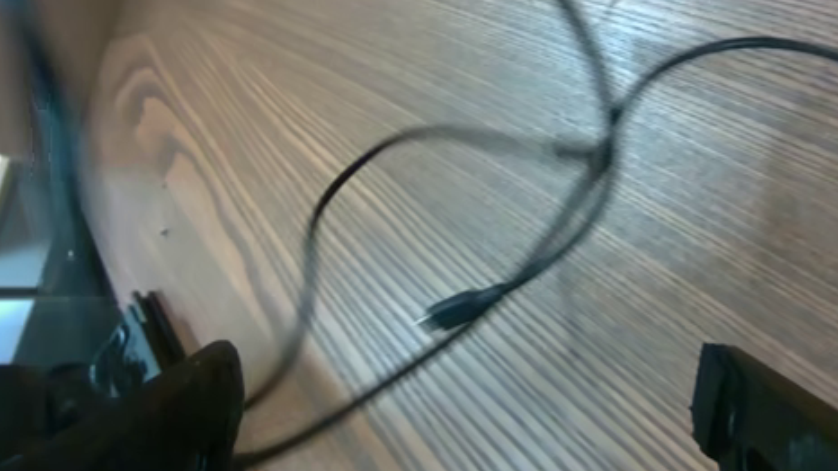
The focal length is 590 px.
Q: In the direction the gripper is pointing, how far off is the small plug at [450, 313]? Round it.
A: around 6 in
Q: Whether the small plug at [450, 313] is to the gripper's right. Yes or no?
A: no
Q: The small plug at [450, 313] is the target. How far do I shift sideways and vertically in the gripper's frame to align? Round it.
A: 1 in to the left / 5 in down
